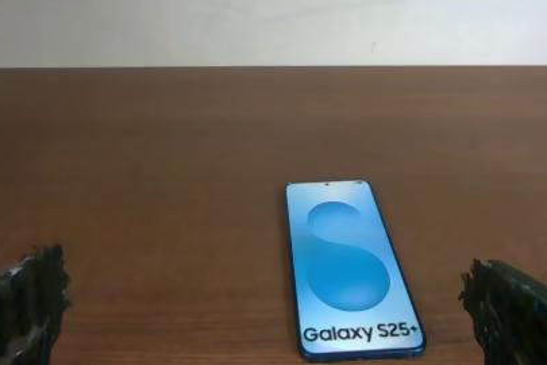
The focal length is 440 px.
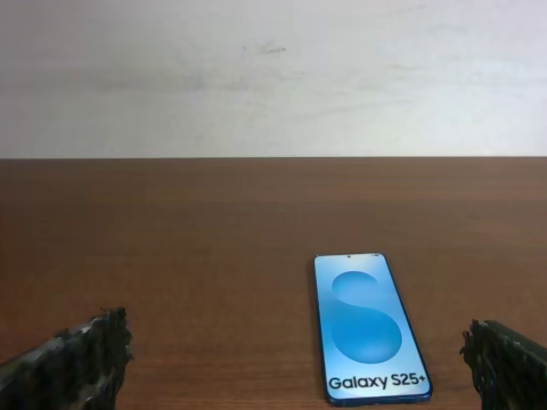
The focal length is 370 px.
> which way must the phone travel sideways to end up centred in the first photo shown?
Left.
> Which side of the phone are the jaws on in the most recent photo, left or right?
Left.
